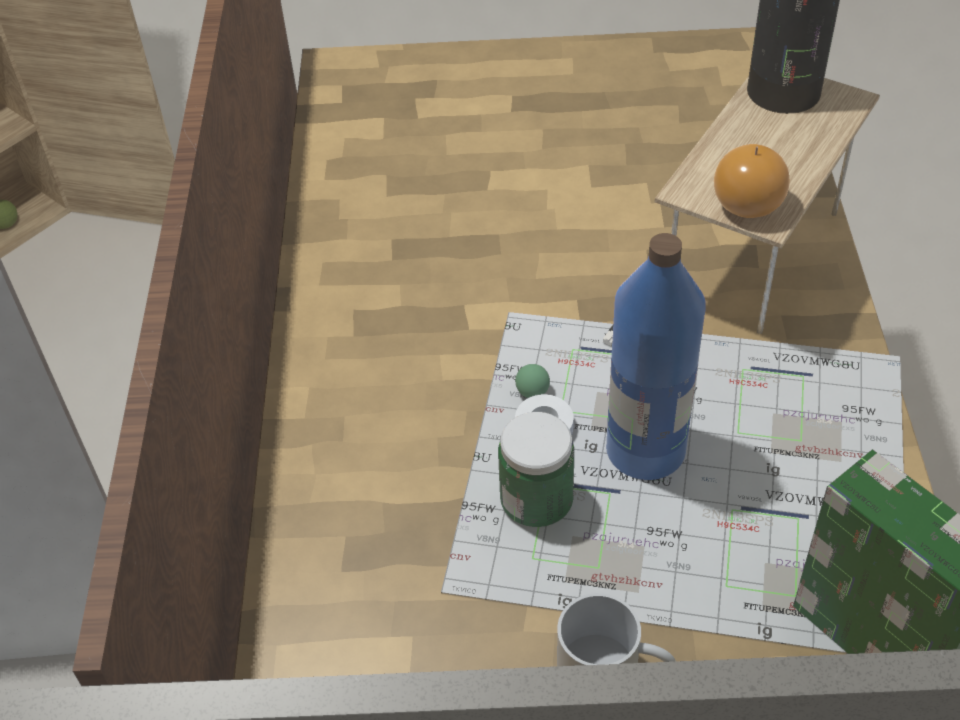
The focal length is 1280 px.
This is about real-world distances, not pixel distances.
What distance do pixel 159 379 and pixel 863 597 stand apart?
2.176 feet

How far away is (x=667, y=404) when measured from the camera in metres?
1.295

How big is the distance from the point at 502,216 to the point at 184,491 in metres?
0.659

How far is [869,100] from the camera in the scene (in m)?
1.529

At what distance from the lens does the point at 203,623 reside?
123.5cm

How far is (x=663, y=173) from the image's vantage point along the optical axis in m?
1.724

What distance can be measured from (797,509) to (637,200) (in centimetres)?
51.3

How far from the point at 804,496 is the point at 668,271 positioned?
336mm

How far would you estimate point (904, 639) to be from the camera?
3.788 feet

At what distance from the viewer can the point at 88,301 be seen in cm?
290.0

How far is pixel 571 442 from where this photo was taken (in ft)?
4.250

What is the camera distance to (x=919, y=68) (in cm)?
334.7

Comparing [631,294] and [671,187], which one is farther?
[671,187]

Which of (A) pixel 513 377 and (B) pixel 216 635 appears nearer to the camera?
(B) pixel 216 635

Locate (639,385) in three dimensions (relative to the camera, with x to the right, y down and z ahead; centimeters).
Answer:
(15.9, 2.5, 127.7)

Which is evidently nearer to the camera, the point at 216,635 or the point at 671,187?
the point at 216,635

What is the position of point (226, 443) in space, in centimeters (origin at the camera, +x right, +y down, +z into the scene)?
(-27.2, 9.0, 137.6)
